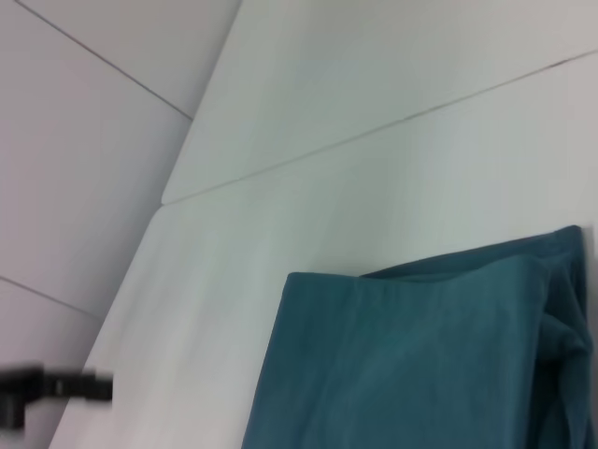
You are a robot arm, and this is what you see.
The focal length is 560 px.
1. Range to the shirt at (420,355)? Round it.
About 37 centimetres.
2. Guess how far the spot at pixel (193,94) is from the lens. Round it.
About 109 centimetres.
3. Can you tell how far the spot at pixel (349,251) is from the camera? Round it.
About 50 centimetres.
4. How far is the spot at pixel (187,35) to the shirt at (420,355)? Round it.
About 90 centimetres.
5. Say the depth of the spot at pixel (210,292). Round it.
About 68 centimetres.
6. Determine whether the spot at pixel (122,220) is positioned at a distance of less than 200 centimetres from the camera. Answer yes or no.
Yes.
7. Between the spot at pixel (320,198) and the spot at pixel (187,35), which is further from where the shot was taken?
The spot at pixel (187,35).
